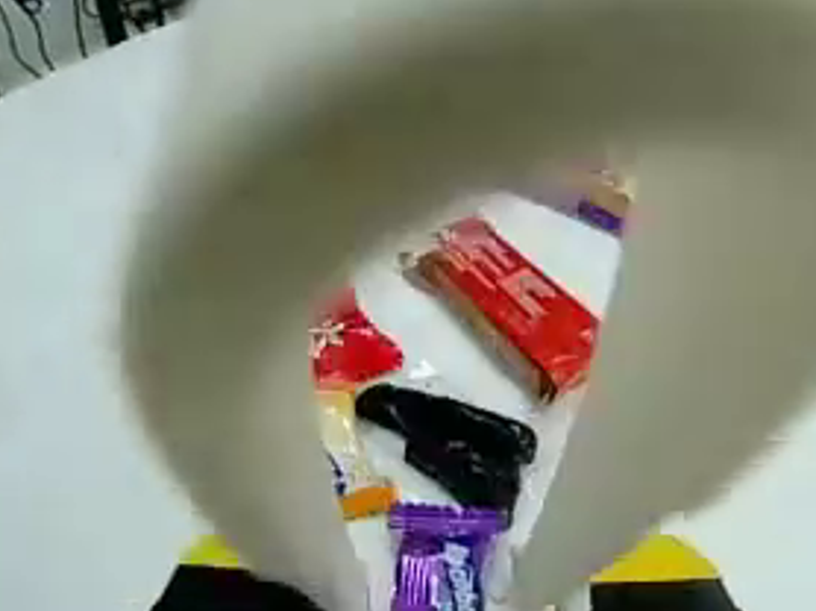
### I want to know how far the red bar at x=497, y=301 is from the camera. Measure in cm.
I'd estimate 18.4 centimetres.

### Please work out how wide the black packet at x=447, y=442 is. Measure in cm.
About 2.1 centimetres, judging by the image.

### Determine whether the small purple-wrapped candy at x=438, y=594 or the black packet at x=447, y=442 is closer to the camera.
Closer: the small purple-wrapped candy

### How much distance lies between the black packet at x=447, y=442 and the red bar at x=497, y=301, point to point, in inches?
1.9 inches

